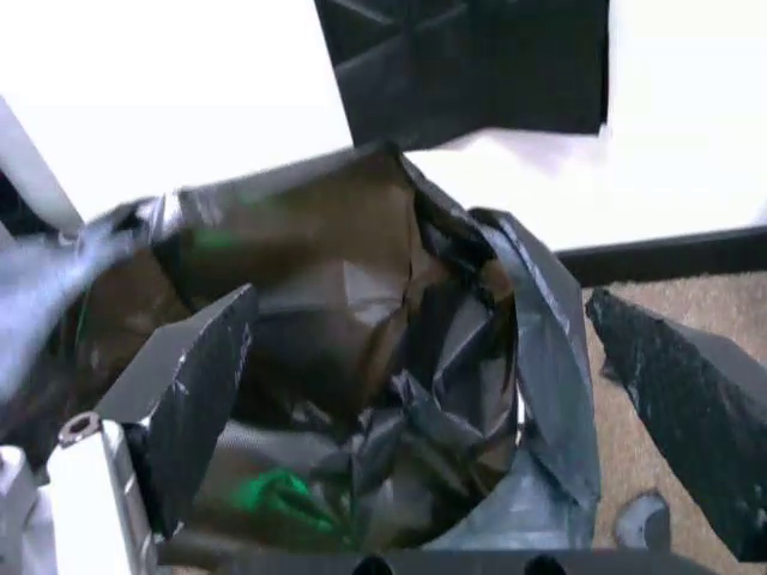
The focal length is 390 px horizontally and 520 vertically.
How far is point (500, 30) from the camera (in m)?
0.412
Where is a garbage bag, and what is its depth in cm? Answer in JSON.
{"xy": [433, 71], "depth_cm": 45.4}
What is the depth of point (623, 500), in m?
0.395
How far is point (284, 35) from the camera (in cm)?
50.4
